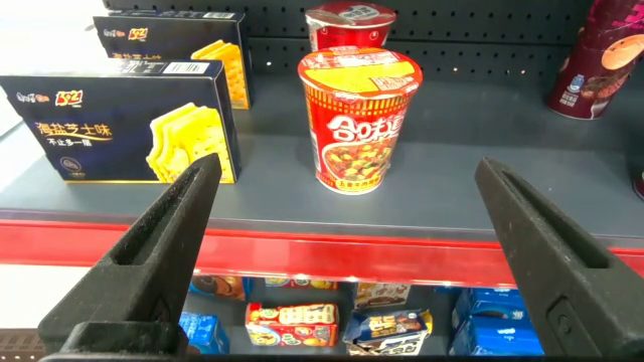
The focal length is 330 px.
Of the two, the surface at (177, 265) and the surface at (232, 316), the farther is the surface at (232, 316).
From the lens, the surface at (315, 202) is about 27.5 cm away.
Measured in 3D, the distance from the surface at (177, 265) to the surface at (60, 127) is 23.9 cm.
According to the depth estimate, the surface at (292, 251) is 26.0 cm from the camera.
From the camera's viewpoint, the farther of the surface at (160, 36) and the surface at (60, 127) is the surface at (160, 36).
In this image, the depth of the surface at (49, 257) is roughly 27.5 cm.
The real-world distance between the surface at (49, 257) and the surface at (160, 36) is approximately 22.9 cm.
